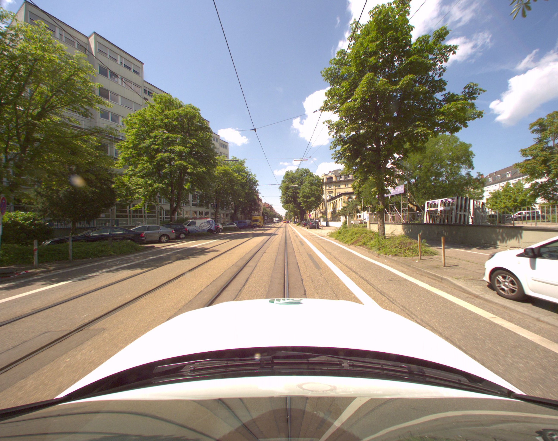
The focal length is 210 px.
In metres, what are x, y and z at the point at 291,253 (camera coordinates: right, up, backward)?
(0.40, -1.55, -9.63)

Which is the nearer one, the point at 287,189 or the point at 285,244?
the point at 285,244

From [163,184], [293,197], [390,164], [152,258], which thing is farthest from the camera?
[293,197]

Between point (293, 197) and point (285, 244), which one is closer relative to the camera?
point (285, 244)

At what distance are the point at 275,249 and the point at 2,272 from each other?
9.37 m

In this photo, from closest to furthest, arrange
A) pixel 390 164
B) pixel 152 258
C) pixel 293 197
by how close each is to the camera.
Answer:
pixel 152 258, pixel 390 164, pixel 293 197

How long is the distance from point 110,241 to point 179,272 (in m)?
7.09

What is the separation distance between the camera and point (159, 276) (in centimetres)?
597

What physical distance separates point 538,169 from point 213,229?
42.6 metres

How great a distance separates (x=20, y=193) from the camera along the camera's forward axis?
29.7 ft

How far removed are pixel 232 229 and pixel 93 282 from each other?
3163cm

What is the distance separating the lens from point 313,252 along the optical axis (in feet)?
31.8

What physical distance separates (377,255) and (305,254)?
10.2 ft

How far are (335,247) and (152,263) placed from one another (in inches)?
334

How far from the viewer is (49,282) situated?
225 inches

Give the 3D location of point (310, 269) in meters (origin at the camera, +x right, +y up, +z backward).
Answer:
(0.82, -1.50, -6.31)

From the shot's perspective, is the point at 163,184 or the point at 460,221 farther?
the point at 163,184

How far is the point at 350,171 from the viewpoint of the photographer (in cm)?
1227

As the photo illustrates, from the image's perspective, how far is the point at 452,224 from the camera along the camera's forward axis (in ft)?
36.3

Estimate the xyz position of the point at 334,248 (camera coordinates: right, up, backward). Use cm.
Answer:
(275, -153, -1105)

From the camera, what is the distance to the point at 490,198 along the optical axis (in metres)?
52.8

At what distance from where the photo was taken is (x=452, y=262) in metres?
6.74

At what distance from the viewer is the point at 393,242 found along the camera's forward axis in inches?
373
